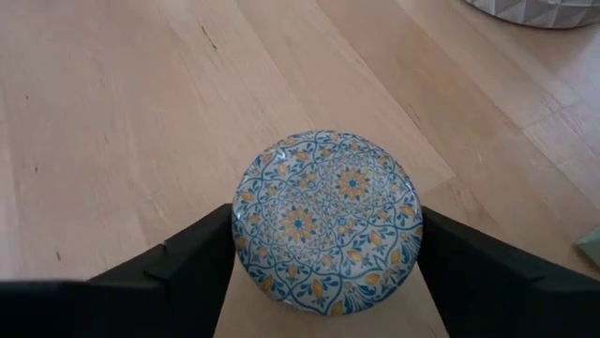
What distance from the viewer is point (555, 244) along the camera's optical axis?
0.439 feet

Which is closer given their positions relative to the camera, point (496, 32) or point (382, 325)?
point (382, 325)

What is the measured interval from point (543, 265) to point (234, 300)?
10.2cm

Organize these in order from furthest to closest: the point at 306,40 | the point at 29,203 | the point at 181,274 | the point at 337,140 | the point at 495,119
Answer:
the point at 306,40
the point at 495,119
the point at 29,203
the point at 337,140
the point at 181,274

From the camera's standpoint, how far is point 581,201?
143 mm

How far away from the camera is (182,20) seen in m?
0.191

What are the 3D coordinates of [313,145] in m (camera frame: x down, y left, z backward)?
(-0.007, -0.005, -0.108)

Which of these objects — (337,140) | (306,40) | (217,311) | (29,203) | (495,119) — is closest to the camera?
(217,311)

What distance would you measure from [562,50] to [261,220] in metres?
0.214

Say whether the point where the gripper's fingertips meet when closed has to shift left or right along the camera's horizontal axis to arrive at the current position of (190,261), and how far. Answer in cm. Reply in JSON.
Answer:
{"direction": "left", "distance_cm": 3.5}

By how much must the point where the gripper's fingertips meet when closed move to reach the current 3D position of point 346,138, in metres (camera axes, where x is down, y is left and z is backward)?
(-0.029, -0.007, 0.000)

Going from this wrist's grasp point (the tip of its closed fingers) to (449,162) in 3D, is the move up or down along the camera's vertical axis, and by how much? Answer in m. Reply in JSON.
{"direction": "up", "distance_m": 0.020}

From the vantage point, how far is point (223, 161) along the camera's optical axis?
0.489ft

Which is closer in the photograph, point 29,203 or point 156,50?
point 29,203

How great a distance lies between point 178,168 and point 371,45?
132 millimetres

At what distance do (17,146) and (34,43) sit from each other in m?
0.073

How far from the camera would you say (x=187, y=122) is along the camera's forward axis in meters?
0.158

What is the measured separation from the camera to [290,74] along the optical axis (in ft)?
0.567

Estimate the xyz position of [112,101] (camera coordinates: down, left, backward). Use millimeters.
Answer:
(-35, 101, -164)

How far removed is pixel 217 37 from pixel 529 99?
0.184 metres

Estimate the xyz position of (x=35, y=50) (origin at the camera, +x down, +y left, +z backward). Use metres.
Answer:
(-0.069, 0.156, -0.179)

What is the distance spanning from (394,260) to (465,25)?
17.4 cm

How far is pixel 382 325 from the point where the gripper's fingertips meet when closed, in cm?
5.0

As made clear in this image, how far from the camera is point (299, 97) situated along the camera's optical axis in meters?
0.166

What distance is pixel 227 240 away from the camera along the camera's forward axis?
3.62 inches

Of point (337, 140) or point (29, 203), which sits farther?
point (29, 203)

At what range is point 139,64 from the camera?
17.5 centimetres
